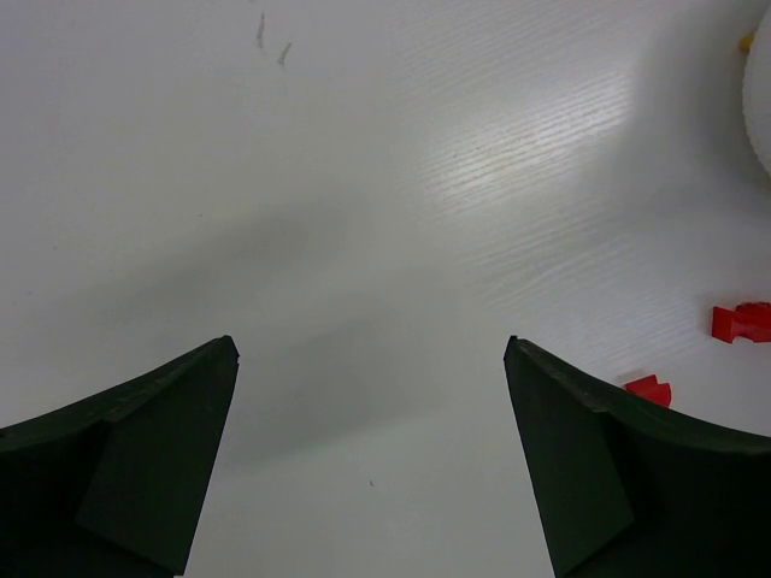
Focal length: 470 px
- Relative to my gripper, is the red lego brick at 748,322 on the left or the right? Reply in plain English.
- To line up with the red lego brick at 748,322, the gripper must shift right.
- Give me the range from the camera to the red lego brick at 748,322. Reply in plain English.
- From the lens, the red lego brick at 748,322 is about 26.3 cm away.
